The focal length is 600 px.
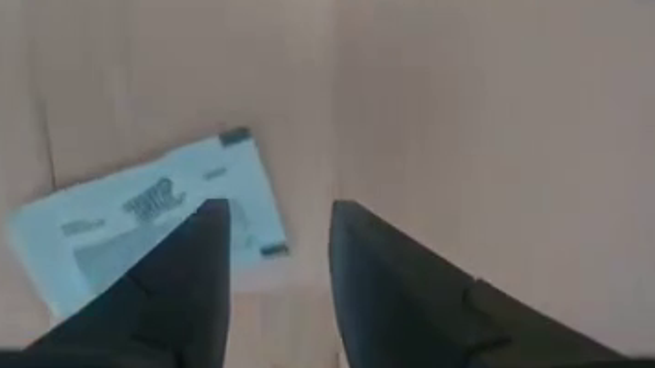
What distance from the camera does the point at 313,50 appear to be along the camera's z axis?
13.4 centimetres

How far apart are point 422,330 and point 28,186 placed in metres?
0.101

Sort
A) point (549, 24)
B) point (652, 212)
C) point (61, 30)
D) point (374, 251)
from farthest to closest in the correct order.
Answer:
1. point (652, 212)
2. point (549, 24)
3. point (61, 30)
4. point (374, 251)

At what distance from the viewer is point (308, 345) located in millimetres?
161

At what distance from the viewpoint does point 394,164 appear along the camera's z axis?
0.484ft

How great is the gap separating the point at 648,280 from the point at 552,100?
0.189 feet

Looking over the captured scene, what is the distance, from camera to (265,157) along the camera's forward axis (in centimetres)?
14.1

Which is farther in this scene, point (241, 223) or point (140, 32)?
point (241, 223)

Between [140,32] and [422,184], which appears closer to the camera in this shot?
[140,32]

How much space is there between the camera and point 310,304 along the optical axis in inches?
6.18

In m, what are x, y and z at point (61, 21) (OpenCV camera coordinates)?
(-0.058, -0.036, 0.121)

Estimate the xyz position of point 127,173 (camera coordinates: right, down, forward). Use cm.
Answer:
(-4.7, -0.2, 13.5)

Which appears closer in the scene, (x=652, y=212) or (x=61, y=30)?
(x=61, y=30)

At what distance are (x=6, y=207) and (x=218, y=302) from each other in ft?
0.260

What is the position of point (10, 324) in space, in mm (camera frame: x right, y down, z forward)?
(-81, 36, 144)

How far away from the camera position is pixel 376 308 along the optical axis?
0.293ft

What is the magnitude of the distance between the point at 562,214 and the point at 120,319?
126 millimetres

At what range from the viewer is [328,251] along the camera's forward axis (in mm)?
152

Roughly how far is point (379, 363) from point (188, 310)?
0.034 m

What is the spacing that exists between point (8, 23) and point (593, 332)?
0.166 meters

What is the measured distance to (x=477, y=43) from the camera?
0.461 feet

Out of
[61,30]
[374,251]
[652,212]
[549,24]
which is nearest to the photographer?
[374,251]

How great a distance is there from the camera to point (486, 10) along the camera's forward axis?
138 millimetres
